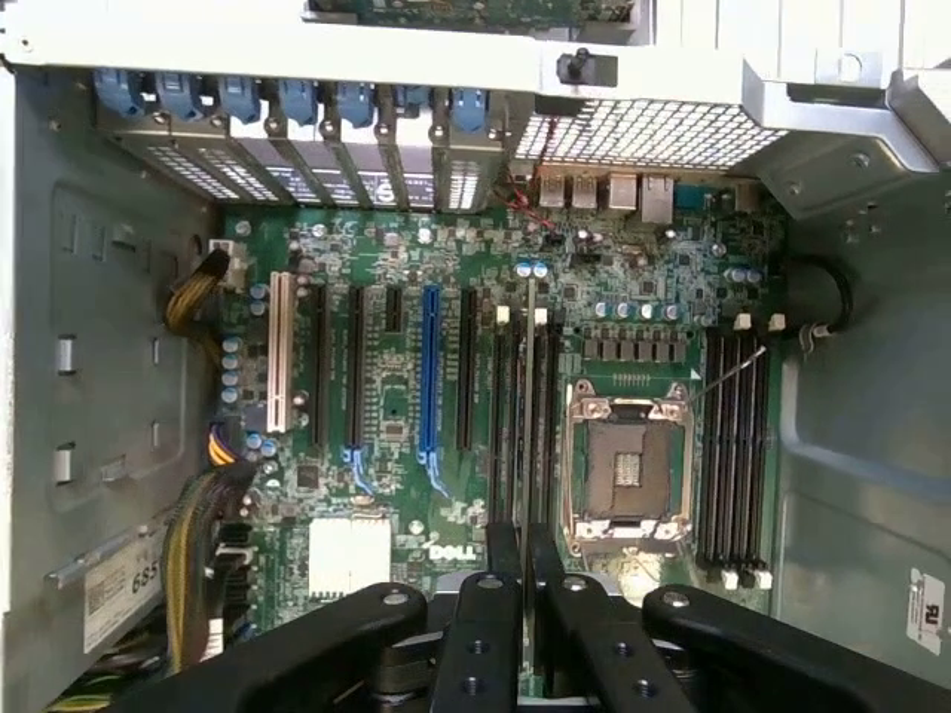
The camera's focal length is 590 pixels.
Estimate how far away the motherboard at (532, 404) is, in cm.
34.0
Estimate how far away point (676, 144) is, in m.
0.264
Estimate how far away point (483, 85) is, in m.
0.180
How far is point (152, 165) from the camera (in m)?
0.249
